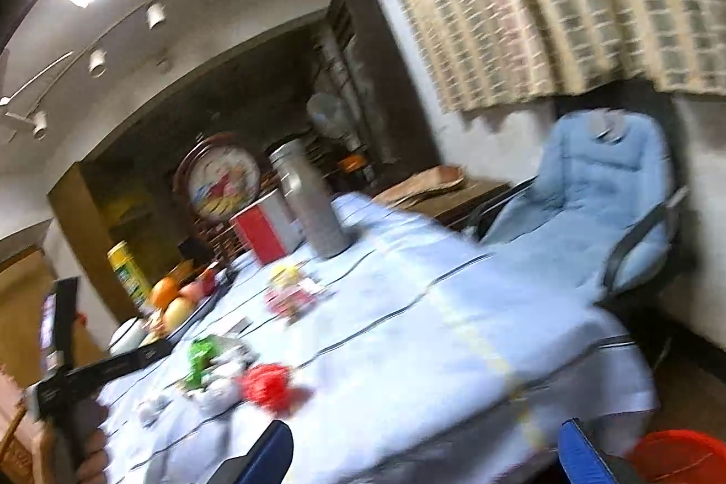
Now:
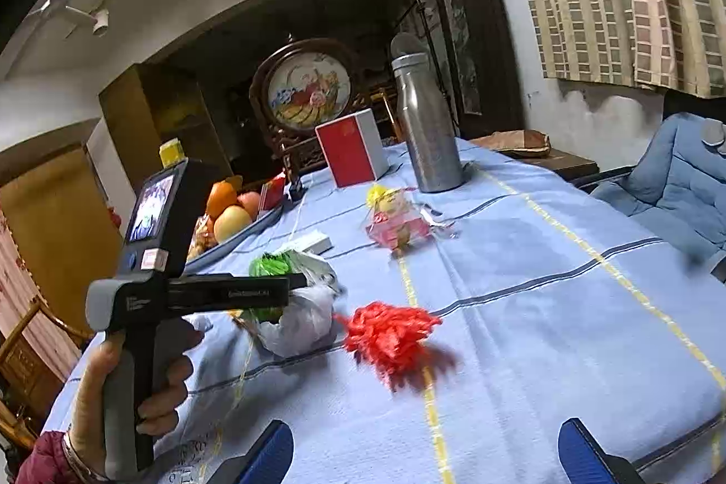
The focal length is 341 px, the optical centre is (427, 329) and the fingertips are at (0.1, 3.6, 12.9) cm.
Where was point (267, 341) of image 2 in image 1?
[203, 405]
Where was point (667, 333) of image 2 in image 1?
[461, 339]
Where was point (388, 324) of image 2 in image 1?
[257, 377]
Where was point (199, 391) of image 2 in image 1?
[163, 450]
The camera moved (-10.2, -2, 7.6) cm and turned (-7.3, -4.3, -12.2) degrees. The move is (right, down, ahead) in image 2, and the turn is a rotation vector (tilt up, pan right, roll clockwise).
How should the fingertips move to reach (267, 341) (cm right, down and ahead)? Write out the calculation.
Same point in image 1: (203, 405)
Lens distortion: too large to triangulate
Depth by eye ≈ 24.0 cm
Right of the camera ≈ -12.3 cm
Down from the camera ≈ 1.0 cm
From the fingertips = (right, down, depth) − fingertips = (-12.3, 1.0, 24.0) − (0.1, 3.6, 12.9) = (-12.4, -2.6, 11.1) cm
Would closing now pinch that exact spot? no
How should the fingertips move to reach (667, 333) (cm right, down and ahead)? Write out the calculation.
Same point in image 1: (461, 339)
Lens distortion: too large to triangulate
Depth by eye ≈ 17.4 cm
Right of the camera ≈ 15.0 cm
Down from the camera ≈ 0.3 cm
From the fingertips = (right, down, depth) − fingertips = (15.0, 0.3, 17.4) − (0.1, 3.6, 12.9) = (14.9, -3.3, 4.5) cm
Would closing now pinch that exact spot? no
